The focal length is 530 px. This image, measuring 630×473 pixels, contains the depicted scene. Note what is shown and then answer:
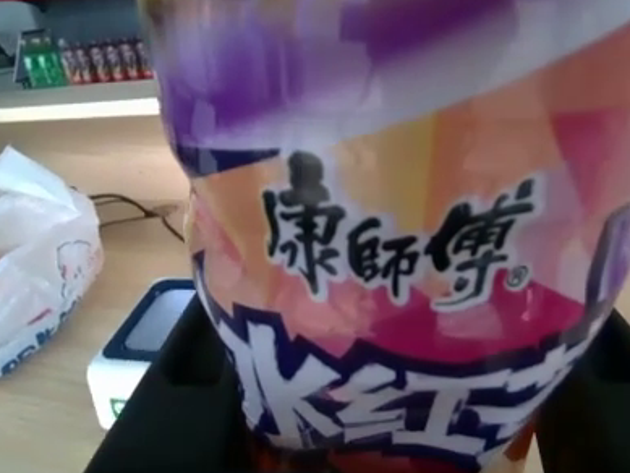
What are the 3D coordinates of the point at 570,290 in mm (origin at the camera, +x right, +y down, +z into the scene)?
(31, 7, 62)

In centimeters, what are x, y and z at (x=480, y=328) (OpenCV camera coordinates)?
(2.0, 1.1, 6.3)

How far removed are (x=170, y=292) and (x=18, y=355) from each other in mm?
151

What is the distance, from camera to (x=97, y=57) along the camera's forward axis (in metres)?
2.251

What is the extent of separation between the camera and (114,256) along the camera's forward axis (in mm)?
668

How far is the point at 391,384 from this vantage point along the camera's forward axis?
68 millimetres

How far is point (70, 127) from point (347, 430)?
84.6 centimetres

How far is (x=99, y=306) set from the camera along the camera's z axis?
56.1 cm

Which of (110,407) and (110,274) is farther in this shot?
(110,274)

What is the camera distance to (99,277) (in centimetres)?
62.4

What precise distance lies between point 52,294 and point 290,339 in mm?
502

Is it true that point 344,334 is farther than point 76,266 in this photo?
No

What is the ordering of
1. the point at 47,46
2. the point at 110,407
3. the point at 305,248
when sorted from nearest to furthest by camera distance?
1. the point at 305,248
2. the point at 110,407
3. the point at 47,46

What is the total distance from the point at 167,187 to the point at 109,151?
4.05 inches

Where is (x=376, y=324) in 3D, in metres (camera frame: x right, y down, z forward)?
(0.008, 0.011, 0.064)

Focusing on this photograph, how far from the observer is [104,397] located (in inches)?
14.27

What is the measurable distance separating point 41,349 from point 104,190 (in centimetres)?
40.0

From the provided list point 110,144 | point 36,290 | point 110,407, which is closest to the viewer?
point 110,407

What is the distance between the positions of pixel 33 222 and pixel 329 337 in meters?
0.691

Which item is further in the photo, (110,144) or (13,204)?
(110,144)

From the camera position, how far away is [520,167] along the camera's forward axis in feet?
0.174

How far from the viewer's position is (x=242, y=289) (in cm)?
6.8

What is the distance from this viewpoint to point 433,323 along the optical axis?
63mm
